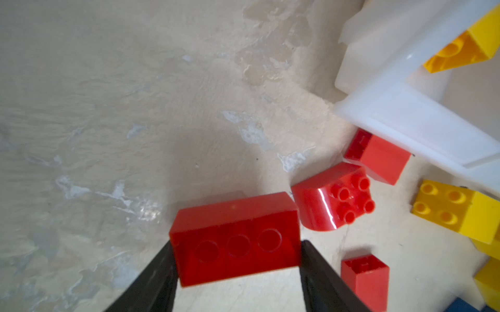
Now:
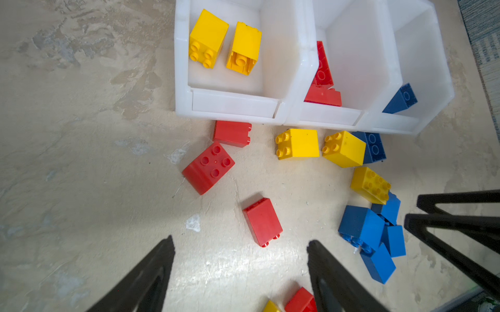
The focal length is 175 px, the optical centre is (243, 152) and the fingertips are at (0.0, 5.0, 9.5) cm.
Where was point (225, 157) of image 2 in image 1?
[368, 199]
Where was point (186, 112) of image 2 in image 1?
[356, 114]
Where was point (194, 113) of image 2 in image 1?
[368, 121]
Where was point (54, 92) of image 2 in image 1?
[163, 1]
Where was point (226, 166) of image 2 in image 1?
[366, 212]
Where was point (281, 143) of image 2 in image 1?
[436, 199]
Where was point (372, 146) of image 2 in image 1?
out of view
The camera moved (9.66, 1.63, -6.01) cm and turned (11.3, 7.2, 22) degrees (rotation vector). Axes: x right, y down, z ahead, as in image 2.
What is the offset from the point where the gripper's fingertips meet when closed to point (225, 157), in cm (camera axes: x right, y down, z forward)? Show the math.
Match in image 1: (368, 199)
Lens distortion: small
Corrected for the turn = (368, 199) rotated by (-11.3, -7.2, -22) degrees = (357, 186)
Disparity in x = 357 − 225 = 132 px
Pixels from centre = 357 − 243 = 114 px
Depth = (focal length × move right − pixels from centre × move ahead) ÷ disparity = (175 × 9.66 − 114 × (-6.01)) ÷ 132 = (1690.5 − (-685.14)) ÷ 132 = 2375.64 ÷ 132 = 18.0 cm
Right of the camera = (x − centre x) × depth ÷ focal length = (225 − 243) × 18.0 ÷ 175 = -1.9 cm
Down from the camera = (y − centre y) × depth ÷ focal length = (157 − 152) × 18.0 ÷ 175 = 0.5 cm
Offset = (right, down, depth) − fingertips = (-1.9, 0.5, 18.0) − (0.0, 5.0, 9.5) = (-1.9, -4.5, 8.5) cm
Is that point where the fingertips would close? no
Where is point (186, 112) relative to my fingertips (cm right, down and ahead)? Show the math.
Match in image 1: (356, 114)
Lens distortion: small
Corrected for the turn = (356, 114) rotated by (-11.3, -7.2, -22) degrees = (310, 118)
Disparity in x = 310 − 186 = 124 px
Pixels from centre = 310 − 243 = 67 px
Depth = (focal length × move right − pixels from centre × move ahead) ÷ disparity = (175 × 9.66 − 67 × (-6.01)) ÷ 124 = (1690.5 − (-402.67)) ÷ 124 = 2093.17 ÷ 124 = 16.9 cm
Right of the camera ≈ -5.5 cm
Down from the camera ≈ -3.6 cm
Offset = (right, down, depth) − fingertips = (-5.5, -3.6, 16.9) − (0.0, 5.0, 9.5) = (-5.5, -8.6, 7.4) cm
Is that point where the fingertips would close? no
